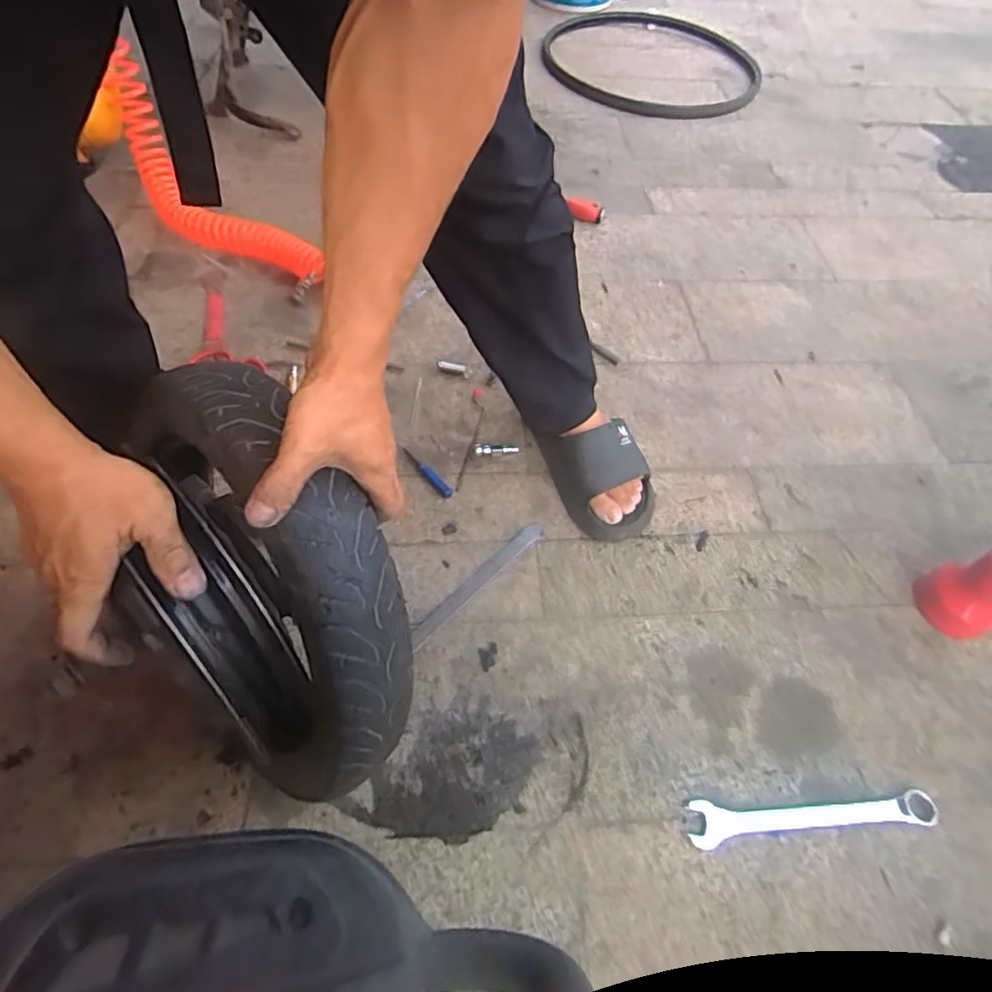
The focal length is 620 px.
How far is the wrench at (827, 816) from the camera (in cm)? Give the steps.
Edges: (688, 830), (938, 819)
True span parallel to the image plane ≈ 24.3 cm
Span in pixels = √((938 − 688)² + (830 − 819)²) = 250 px
Distance from the camera = focal length × true span / span in pixels = 620 × 24.3 / 250 = 60.3 cm
